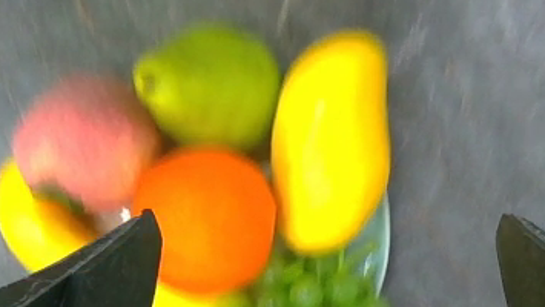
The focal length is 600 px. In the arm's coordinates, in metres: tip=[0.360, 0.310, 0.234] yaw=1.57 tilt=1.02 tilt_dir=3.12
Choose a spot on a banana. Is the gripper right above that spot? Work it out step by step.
Banana: at (28, 220)
Spot straight below the gripper: (320, 236)
Error right in the image ≈ -0.156 m
Error up in the image ≈ 0.010 m
Image right, in the arm's axes = (cos(yaw), sin(yaw)) = (cos(1.57), sin(1.57)) = (0.001, 1.000)
Image up, in the arm's axes = (-sin(yaw), cos(yaw)) = (-1.000, 0.001)
Move = error right · image right + error up · image up = -0.156 · (0.001, 1.000) + 0.010 · (-1.000, 0.001) = (-0.010, -0.156) m
New position = tip + move = (0.360, 0.310) + (-0.010, -0.156) = (0.350, 0.154) m
Distance to move = √((-0.010)² + (-0.156)²) = 0.156 m
Lined up (within 0.02 m)? 0.156 ≥ 0.02, so no
